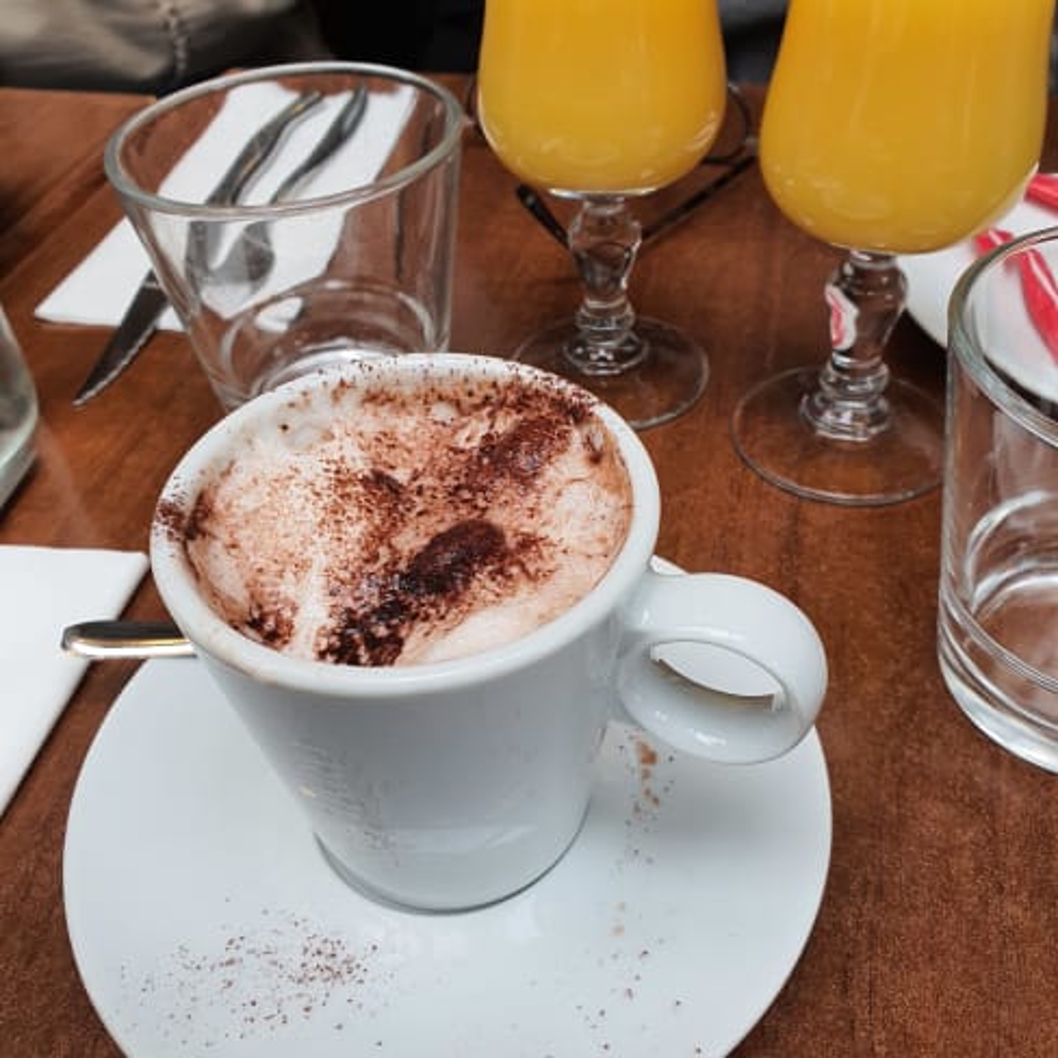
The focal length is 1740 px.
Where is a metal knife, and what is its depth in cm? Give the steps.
Location: (150, 282)
Opposite edges: (79, 406), (306, 92)
Size in the image = sqrt((306 - 79)**2 + (406 - 92)**2) = 387 px
Real size ~ 11.2 cm
Depth = focal length * real size / size in the image = 1740 * 11.2 / 387 = 50.4 cm
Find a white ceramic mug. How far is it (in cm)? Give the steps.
Location: (491, 712)
Opposite edges: (224, 692), (822, 686)
Size in the image = sqrt((822 - 224)**2 + (692 - 686)**2) = 598 px
Real size ~ 11.2 cm
Depth = focal length * real size / size in the image = 1740 * 11.2 / 598 = 32.6 cm
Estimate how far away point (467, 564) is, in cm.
34.0
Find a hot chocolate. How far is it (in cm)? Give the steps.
Location: (408, 517)
Opposite edges: (187, 556), (629, 486)
Size in the image = sqrt((629 - 187)**2 + (556 - 486)**2) = 448 px
Real size ~ 8.9 cm
Depth = focal length * real size / size in the image = 1740 * 8.9 / 448 = 34.6 cm
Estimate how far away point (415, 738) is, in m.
0.32
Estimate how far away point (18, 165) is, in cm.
57.7
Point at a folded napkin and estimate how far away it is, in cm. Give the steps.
Location: (200, 178)
Opposite edges: (35, 313), (408, 92)
Size in the image = sqrt((408 - 35)**2 + (313 - 92)**2) = 434 px
Real size ~ 12.7 cm
Depth = focal length * real size / size in the image = 1740 * 12.7 / 434 = 50.9 cm
